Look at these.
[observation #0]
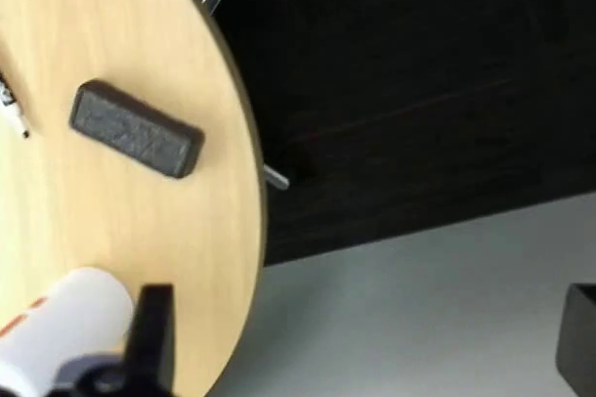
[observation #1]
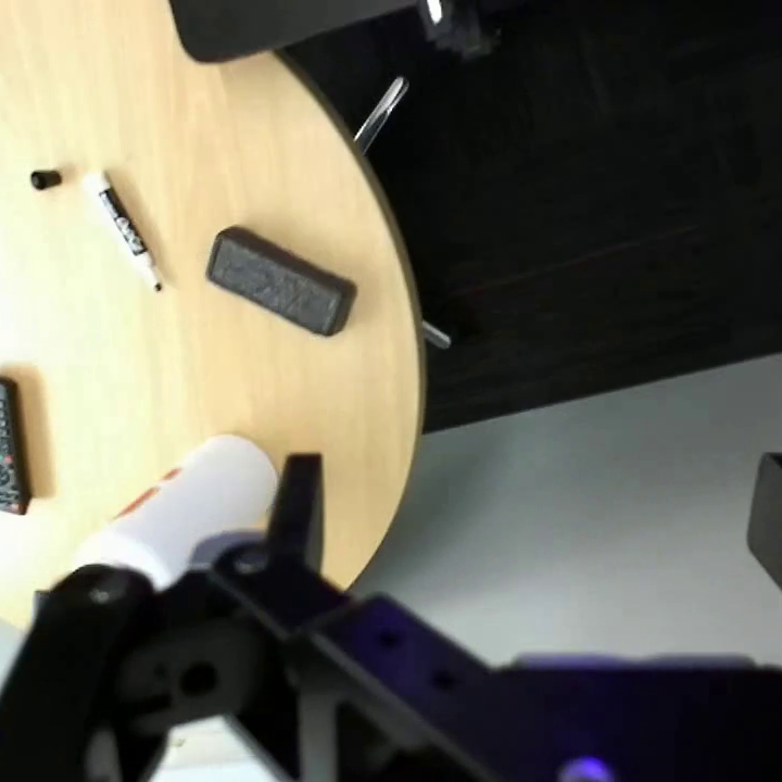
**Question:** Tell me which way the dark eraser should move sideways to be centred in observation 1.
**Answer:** Right.

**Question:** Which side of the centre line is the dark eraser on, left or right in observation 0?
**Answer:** Left.

